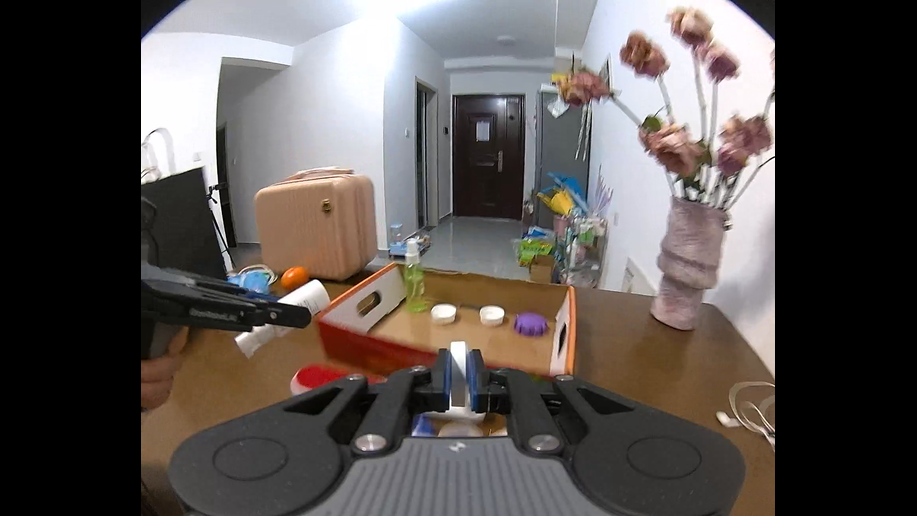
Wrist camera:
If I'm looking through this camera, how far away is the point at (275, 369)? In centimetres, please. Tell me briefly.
Close to 36.0 cm.

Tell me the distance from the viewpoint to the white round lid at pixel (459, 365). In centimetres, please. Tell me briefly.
Approximately 13.9 cm.

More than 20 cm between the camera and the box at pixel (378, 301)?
Yep

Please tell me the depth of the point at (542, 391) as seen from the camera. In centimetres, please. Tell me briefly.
Somewhere near 9.3 cm.

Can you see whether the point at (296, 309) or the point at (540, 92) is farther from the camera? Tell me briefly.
The point at (540, 92) is further.

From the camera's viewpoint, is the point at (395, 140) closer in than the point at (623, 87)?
Nope

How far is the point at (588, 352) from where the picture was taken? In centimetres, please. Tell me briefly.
Roughly 41.1 cm.

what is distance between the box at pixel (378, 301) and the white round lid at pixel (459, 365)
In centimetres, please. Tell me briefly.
The distance is about 38.6 cm.

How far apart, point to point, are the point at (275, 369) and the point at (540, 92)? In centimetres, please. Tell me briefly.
Straight line: 314.2 cm.

